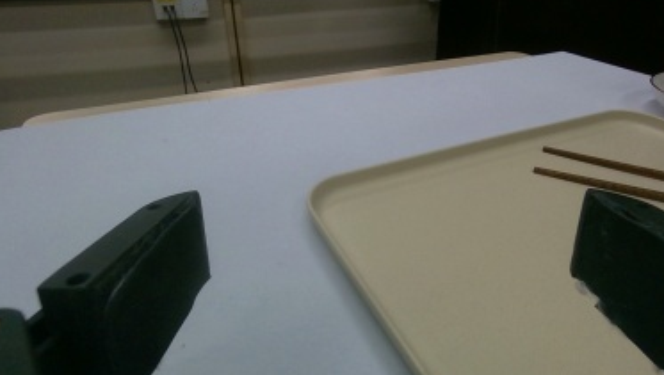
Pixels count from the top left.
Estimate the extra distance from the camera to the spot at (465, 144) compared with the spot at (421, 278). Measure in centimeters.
10.7 centimeters
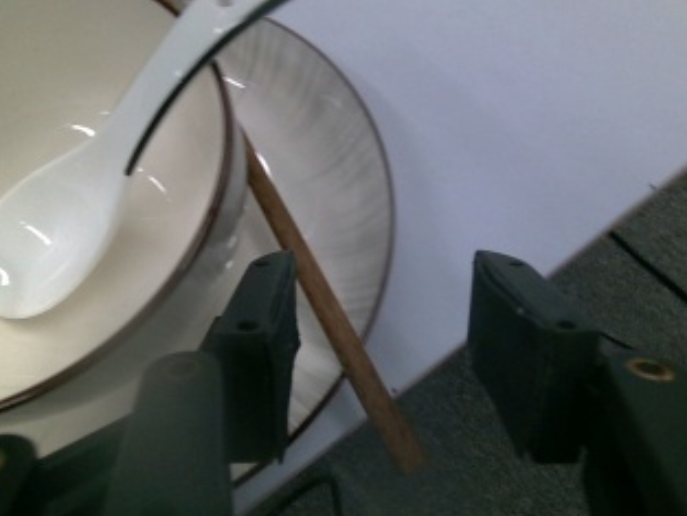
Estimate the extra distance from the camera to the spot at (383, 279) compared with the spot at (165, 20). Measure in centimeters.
3.4 centimeters
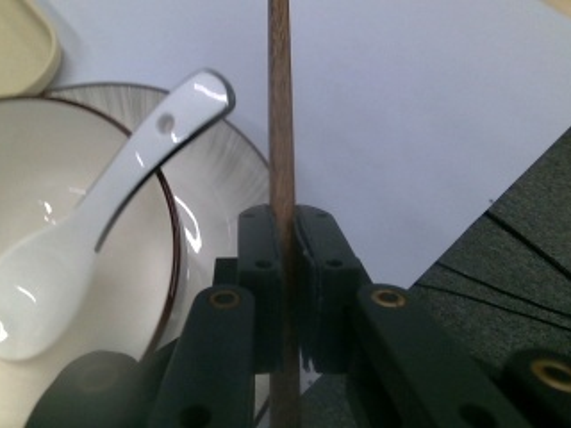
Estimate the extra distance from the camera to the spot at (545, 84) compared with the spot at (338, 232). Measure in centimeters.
12.4 centimeters
